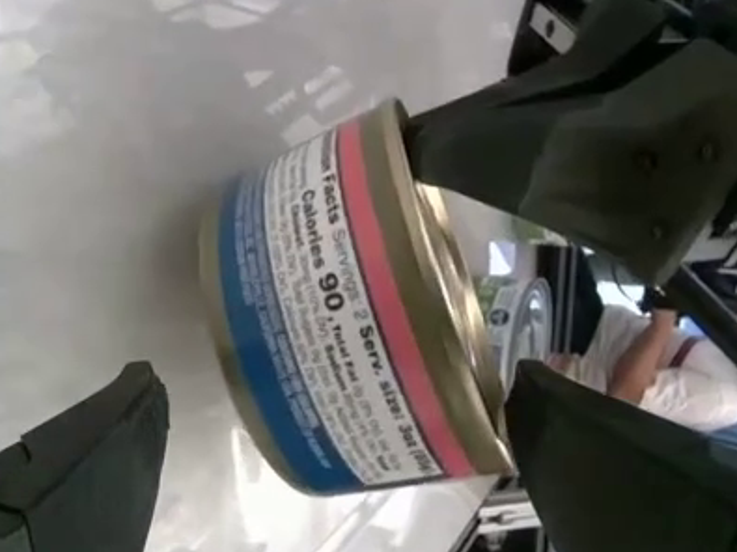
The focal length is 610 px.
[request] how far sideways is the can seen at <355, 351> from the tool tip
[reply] Right: 0.4 centimeters
